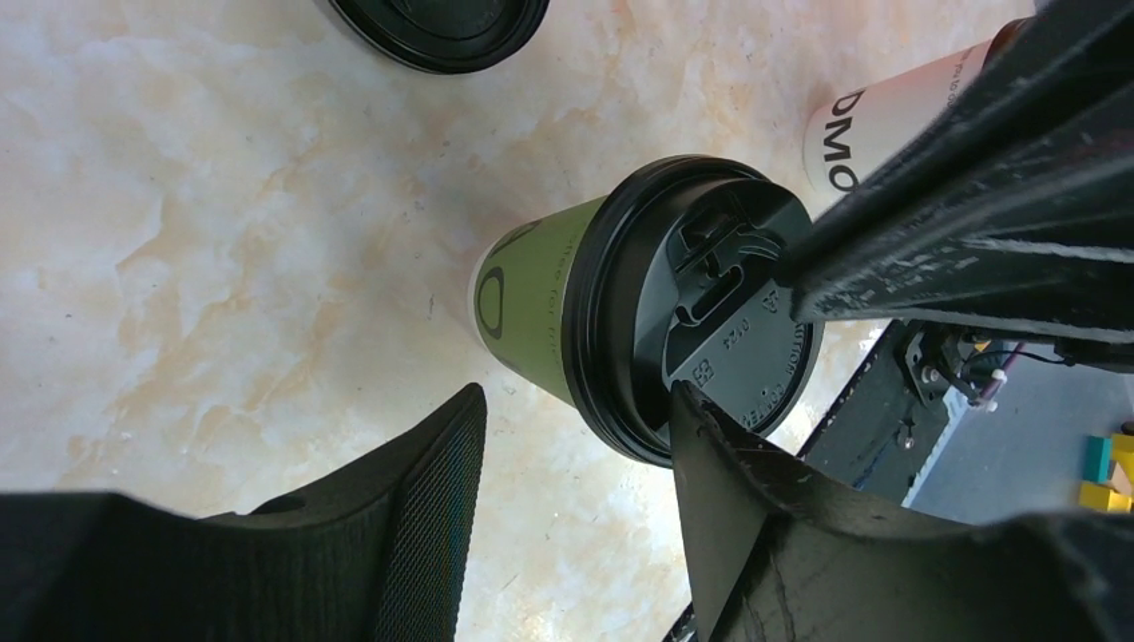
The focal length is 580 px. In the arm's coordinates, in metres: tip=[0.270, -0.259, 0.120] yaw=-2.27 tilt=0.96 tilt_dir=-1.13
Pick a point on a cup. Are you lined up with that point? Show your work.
Cup: at (528, 301)
Going straight down, the gripper lands at: (576, 396)
Offset right in the picture ≈ -0.001 m
Offset up in the picture ≈ 0.024 m
Picture right, in the arm's axes = (cos(yaw), sin(yaw)) = (cos(-2.27), sin(-2.27)) = (-0.644, -0.765)
Picture up, in the arm's axes = (-sin(yaw), cos(yaw)) = (0.765, -0.644)
Move = offset right · picture right + offset up · picture up = -0.001 · (-0.644, -0.765) + 0.024 · (0.765, -0.644) = (0.019, -0.015) m
Goal = tip + move = (0.270, -0.259) + (0.019, -0.015) = (0.289, -0.274) m
Distance to move = √(0.019² + (-0.015)²) = 0.024 m
Lined up (within 0.02 m)? 0.024 ≥ 0.02, so no
